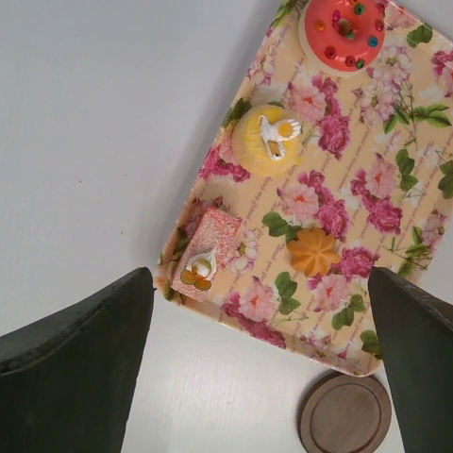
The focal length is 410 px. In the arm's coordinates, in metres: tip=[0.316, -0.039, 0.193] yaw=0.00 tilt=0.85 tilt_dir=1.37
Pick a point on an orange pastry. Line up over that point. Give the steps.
Orange pastry: pixel (314, 255)
Where the gripper would land: (216, 243)
Offset right in the image ≈ 0.082 m
Offset up in the image ≈ -0.013 m
Image right, in the arm's axes = (cos(yaw), sin(yaw)) = (cos(0.00), sin(0.00)) = (1.000, 0.000)
Image up, in the arm's axes = (-sin(yaw), cos(yaw)) = (0.000, 1.000)
Move = offset right × image right + offset up × image up = 0.082 × (1.000, 0.000) + (-0.013) × (0.000, 1.000) = (0.082, -0.013) m
Goal = tip + move = (0.316, -0.039) + (0.082, -0.013) = (0.398, -0.052) m
Length of the move = √(0.082² + (-0.013)²) = 0.083 m
Lined up already (within 0.02 m)? 0.083 ≥ 0.02, so no
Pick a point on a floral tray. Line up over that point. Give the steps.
Floral tray: pixel (397, 120)
Where the gripper would land: (216, 243)
Offset right in the image ≈ 0.161 m
Offset up in the image ≈ 0.101 m
Image right, in the arm's axes = (cos(yaw), sin(yaw)) = (cos(0.00), sin(0.00)) = (1.000, 0.000)
Image up, in the arm's axes = (-sin(yaw), cos(yaw)) = (0.000, 1.000)
Move = offset right × image right + offset up × image up = 0.161 × (1.000, 0.000) + 0.101 × (0.000, 1.000) = (0.161, 0.101) m
Goal = tip + move = (0.316, -0.039) + (0.161, 0.101) = (0.477, 0.062) m
Length of the move = √(0.161² + 0.101²) = 0.190 m
Lined up already (within 0.02 m)? 0.190 ≥ 0.02, so no
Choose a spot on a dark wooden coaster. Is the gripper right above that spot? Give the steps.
Dark wooden coaster: pixel (344, 415)
Where the gripper would land: (216, 243)
Offset right in the image ≈ 0.118 m
Offset up in the image ≈ -0.162 m
Image right, in the arm's axes = (cos(yaw), sin(yaw)) = (cos(0.00), sin(0.00)) = (1.000, 0.000)
Image up, in the arm's axes = (-sin(yaw), cos(yaw)) = (0.000, 1.000)
Move = offset right × image right + offset up × image up = 0.118 × (1.000, 0.000) + (-0.162) × (0.000, 1.000) = (0.118, -0.162) m
Goal = tip + move = (0.316, -0.039) + (0.118, -0.162) = (0.434, -0.201) m
Length of the move = √(0.118² + (-0.162)²) = 0.200 m
Lined up (within 0.02 m)? 0.200 ≥ 0.02, so no
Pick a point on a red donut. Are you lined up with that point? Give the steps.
Red donut: pixel (342, 27)
Where the gripper would land: (216, 243)
Offset right in the image ≈ 0.095 m
Offset up in the image ≈ 0.161 m
Image right, in the arm's axes = (cos(yaw), sin(yaw)) = (cos(0.00), sin(0.00)) = (1.000, 0.000)
Image up, in the arm's axes = (-sin(yaw), cos(yaw)) = (0.000, 1.000)
Move = offset right × image right + offset up × image up = 0.095 × (1.000, 0.000) + 0.161 × (0.000, 1.000) = (0.095, 0.161) m
Goal = tip + move = (0.316, -0.039) + (0.095, 0.161) = (0.411, 0.122) m
Length of the move = √(0.095² + 0.161²) = 0.187 m
Lined up (within 0.02 m)? 0.187 ≥ 0.02, so no
